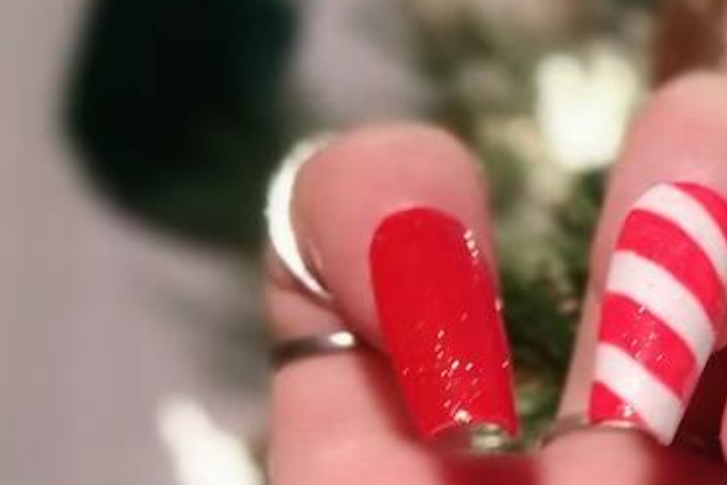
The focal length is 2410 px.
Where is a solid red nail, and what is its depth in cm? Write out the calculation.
Position in the image: (442, 323)
Edge pixels: (409, 210), (471, 427)
Apparent size = sqrt((471 - 409)^2 + (427 - 210)^2) = 226 px
Actual size ≈ 2.0 cm
Depth = focal length * actual size / apparent size = 2410 * 2.0 / 226 = 21.3 cm
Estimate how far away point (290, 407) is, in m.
0.23
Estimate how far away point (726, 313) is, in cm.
21.9
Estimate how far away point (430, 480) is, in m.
0.23
